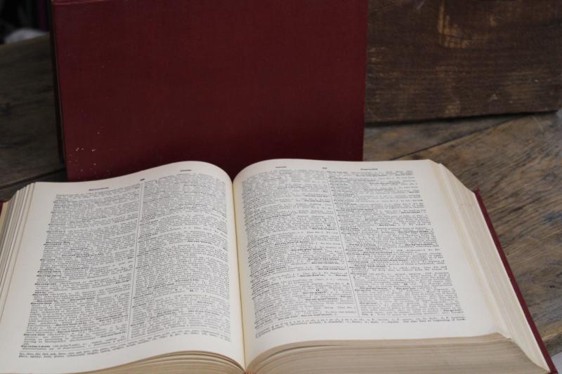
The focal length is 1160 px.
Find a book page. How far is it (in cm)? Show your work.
Location: (350, 254)
Edges: (238, 231), (478, 283)
Size in the image = √((478 - 238)² + (283 - 231)²) = 246 px
Actual size ≈ 18.0 cm
Distance = focal length × actual size / size in the image = 1160 × 18.0 / 246 = 84.9 cm
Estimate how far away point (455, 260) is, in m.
0.855
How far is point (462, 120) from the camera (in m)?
1.095
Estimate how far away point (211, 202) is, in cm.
89.0
